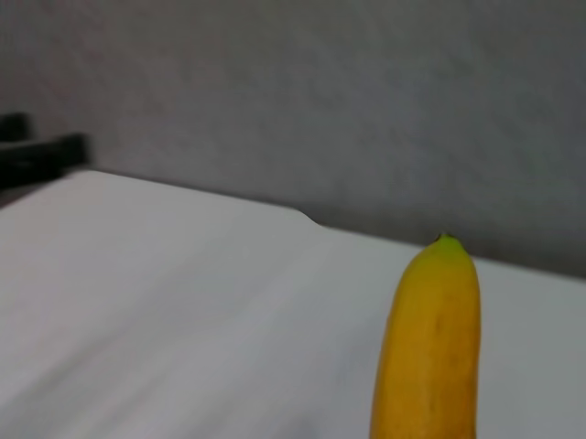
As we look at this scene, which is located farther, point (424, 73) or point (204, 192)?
point (204, 192)

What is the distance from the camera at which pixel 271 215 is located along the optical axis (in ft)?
2.135

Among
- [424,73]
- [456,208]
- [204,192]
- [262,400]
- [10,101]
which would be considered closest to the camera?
[262,400]

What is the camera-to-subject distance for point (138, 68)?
674 millimetres

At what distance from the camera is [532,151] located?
475 millimetres

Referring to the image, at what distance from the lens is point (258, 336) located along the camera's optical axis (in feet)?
1.537

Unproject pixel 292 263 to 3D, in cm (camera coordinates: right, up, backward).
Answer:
(-0.7, -4.3, -55.6)

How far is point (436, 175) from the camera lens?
1.760 ft

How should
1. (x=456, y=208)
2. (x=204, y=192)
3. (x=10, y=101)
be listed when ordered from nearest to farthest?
(x=456, y=208)
(x=204, y=192)
(x=10, y=101)

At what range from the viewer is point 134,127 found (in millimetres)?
734

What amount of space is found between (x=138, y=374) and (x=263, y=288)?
0.137 m

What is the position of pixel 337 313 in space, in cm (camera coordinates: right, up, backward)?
(3.3, -8.1, -48.2)

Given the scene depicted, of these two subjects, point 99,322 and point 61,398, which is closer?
point 61,398

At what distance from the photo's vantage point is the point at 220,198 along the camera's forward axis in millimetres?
705

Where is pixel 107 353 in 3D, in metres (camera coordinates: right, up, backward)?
(-0.162, -0.113, -0.473)

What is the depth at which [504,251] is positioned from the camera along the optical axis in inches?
21.20

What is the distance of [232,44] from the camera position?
0.578 meters

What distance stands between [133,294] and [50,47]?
1.288 feet

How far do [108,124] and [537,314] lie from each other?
577 mm

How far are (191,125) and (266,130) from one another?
115mm

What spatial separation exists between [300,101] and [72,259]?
304 mm

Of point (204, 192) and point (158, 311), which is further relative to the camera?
point (204, 192)

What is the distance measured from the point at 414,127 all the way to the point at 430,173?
50mm
